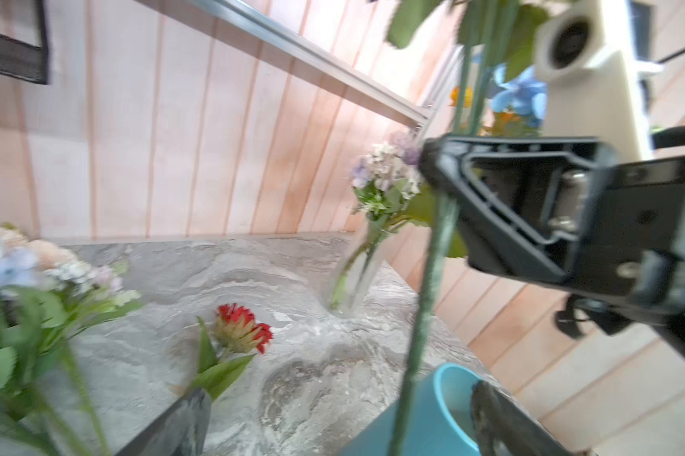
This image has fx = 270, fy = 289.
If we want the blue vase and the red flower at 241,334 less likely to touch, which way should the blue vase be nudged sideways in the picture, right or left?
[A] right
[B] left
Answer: [A]
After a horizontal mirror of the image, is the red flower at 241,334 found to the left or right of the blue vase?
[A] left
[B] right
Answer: [B]
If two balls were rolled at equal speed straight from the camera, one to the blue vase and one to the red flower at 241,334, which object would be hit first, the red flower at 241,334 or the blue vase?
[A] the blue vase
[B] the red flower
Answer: [A]
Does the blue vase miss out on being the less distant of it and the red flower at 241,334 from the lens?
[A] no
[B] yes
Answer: [A]
